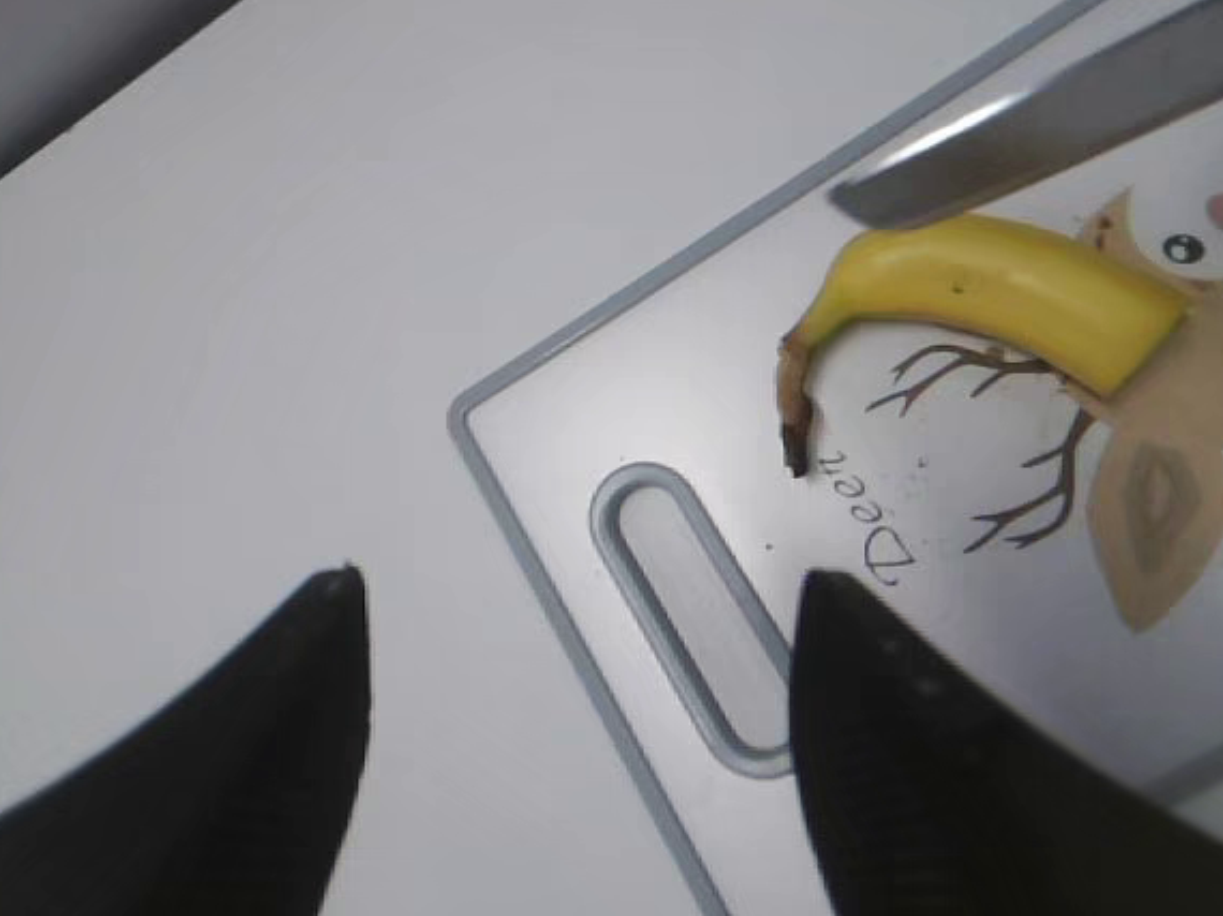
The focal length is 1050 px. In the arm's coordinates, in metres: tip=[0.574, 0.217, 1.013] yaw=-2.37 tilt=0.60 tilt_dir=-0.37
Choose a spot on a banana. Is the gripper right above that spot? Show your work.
Banana: pixel (1020, 284)
Where the gripper would land: (761, 595)
Gap right in the image ≈ 0.080 m
Gap up in the image ≈ 0.092 m
Image right, in the arm's axes = (cos(yaw), sin(yaw)) = (cos(-2.37), sin(-2.37)) = (-0.717, -0.697)
Image up, in the arm's axes = (-sin(yaw), cos(yaw)) = (0.697, -0.717)
Move = gap right * image right + gap up * image up = 0.080 * (-0.717, -0.697) + 0.092 * (0.697, -0.717) = (0.007, -0.122) m
Target = tip + move = (0.574, 0.217) + (0.007, -0.122) = (0.581, 0.095) m
Length of the move = sqrt(0.007^2 + (-0.122)^2) = 0.122 m
Lined up (within 0.02 m)? 0.122 >= 0.02, so no
